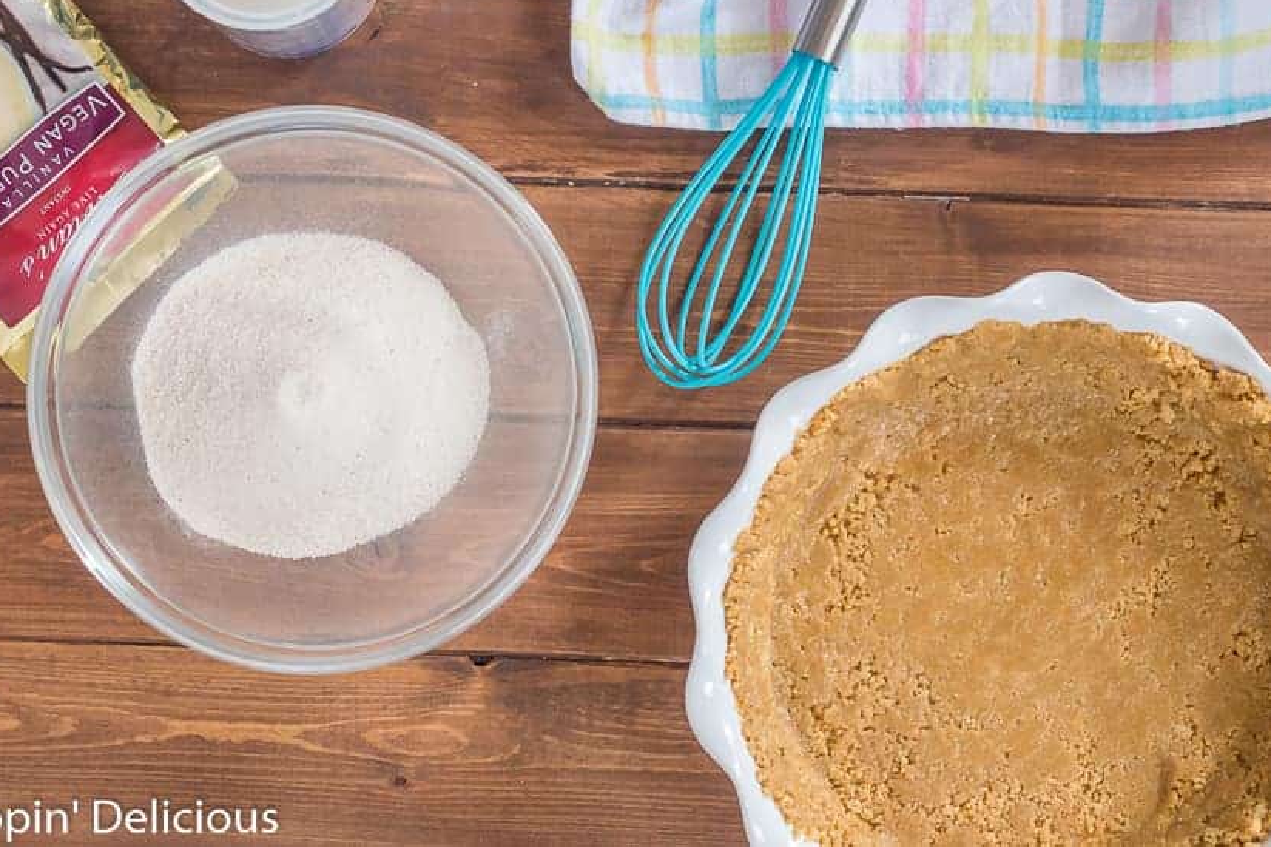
Input: I need the width of the white pudding powder in bowl seen at column 307, row 394.
Output: 13.0 centimeters.
Input: Does the glass mixing bowl seen at column 338, row 201 measure wider than 10 centimeters across? True or false?
Output: True.
Input: what is distance between the white pudding powder in bowl seen at column 307, row 394 and the whisk wire loop seen at column 722, row 241
Output: 17.6 centimeters.
Input: What's the biggest dimension of the whisk wire loop seen at column 722, row 241?
Output: 13.8 centimeters.
